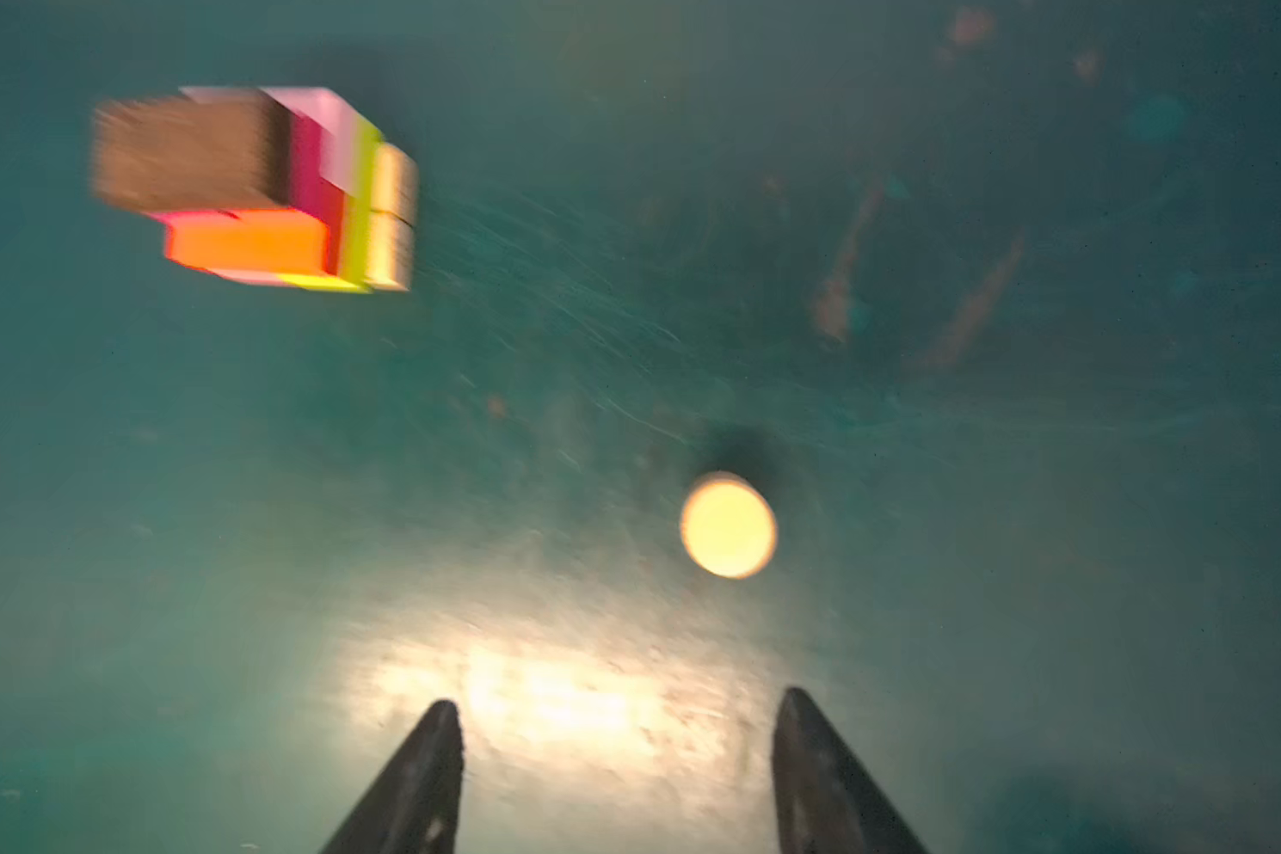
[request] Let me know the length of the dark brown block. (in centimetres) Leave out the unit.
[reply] 6.2
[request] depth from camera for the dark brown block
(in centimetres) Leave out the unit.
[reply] 17.7
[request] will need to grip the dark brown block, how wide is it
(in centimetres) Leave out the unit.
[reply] 3.1
